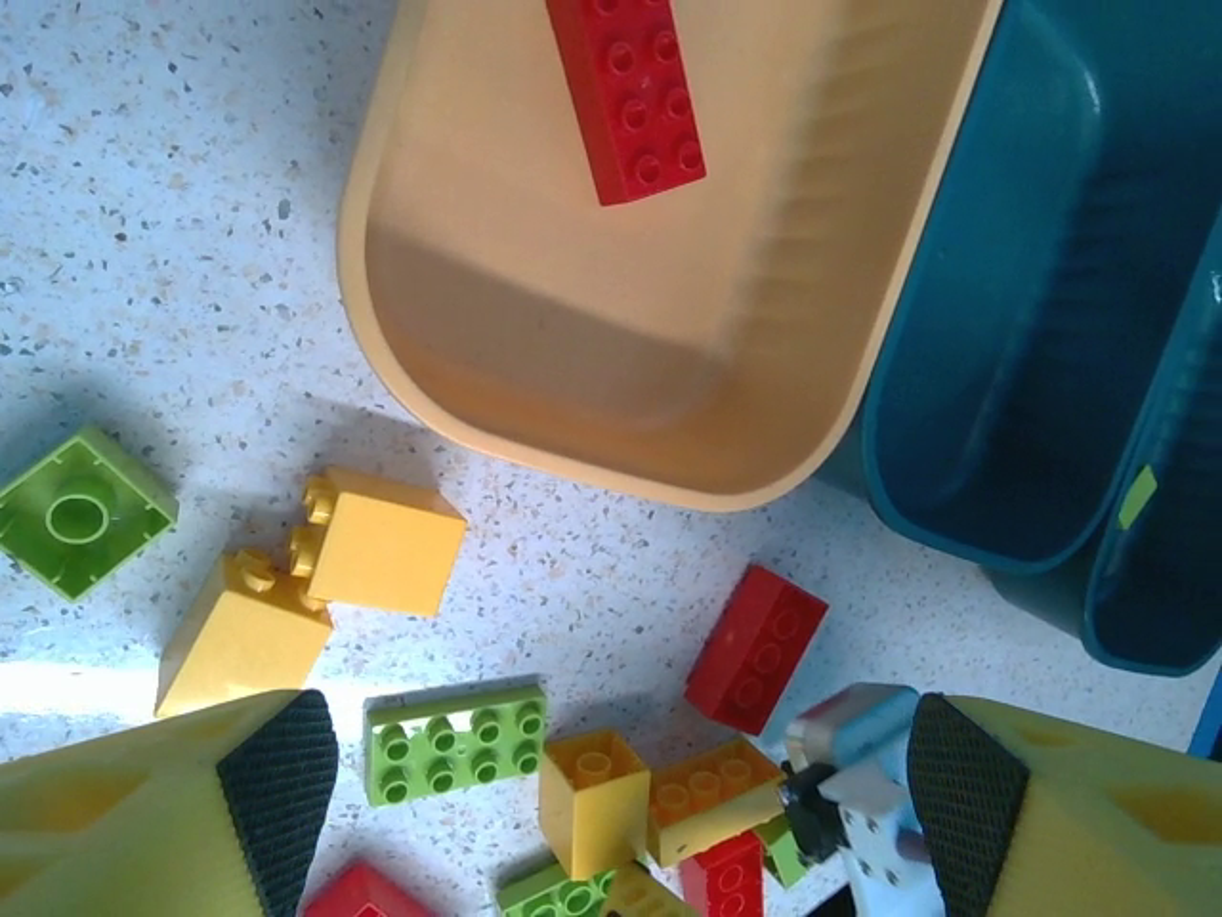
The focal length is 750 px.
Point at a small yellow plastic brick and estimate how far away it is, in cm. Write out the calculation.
Location: (379, 543)
Endpoints: (304, 526), (452, 564)
Apparent span = sqrt((452 - 304)^2 + (564 - 526)^2) = 153 px
Actual span: about 4.4 cm
Depth = focal length * actual span / apparent span = 750 * 4.4 / 153 = 21.6 cm
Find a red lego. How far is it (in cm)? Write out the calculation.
Location: (621, 58)
Endpoints: (573, 104), (685, 76)
Apparent span = sqrt((685 - 573)^2 + (104 - 76)^2) = 115 px
Actual span: about 3.6 cm
Depth = focal length * actual span / apparent span = 750 * 3.6 / 115 = 23.5 cm
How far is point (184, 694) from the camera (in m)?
0.195
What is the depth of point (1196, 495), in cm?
43.1
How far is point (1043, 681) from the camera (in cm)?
45.4
